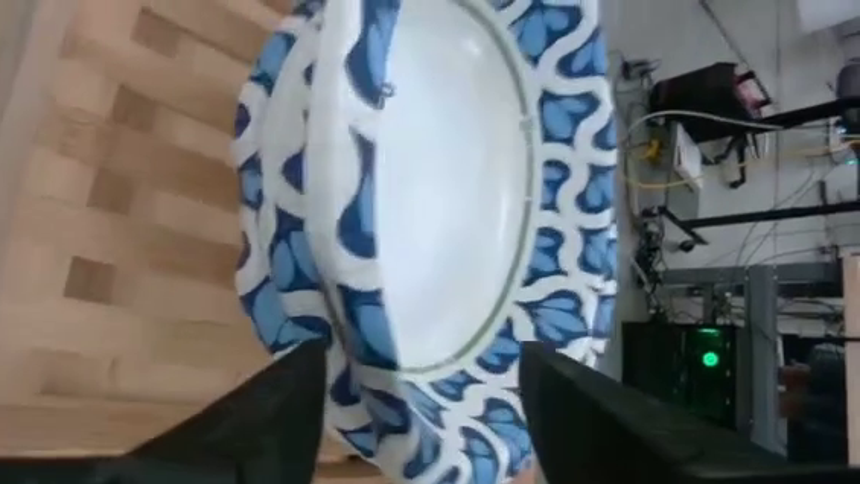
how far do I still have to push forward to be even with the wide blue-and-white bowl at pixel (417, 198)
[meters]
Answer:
0.108 m.
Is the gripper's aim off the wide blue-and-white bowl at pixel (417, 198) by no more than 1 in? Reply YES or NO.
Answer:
YES.
